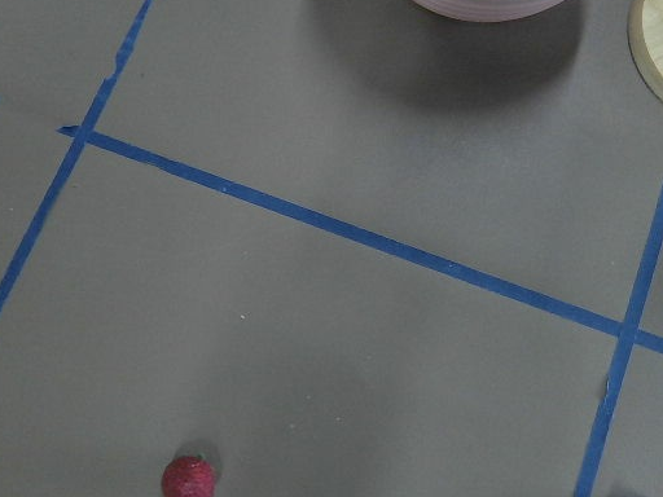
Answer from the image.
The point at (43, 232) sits 42.3 cm from the camera.
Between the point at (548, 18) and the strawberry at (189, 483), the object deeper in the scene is the point at (548, 18).
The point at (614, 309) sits 39.1 cm from the camera.
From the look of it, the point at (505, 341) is 39.2 cm from the camera.
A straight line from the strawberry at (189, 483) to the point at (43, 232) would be 19.9 cm long.
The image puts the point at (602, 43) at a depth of 42.5 cm.
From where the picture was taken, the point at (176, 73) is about 44.0 cm away.
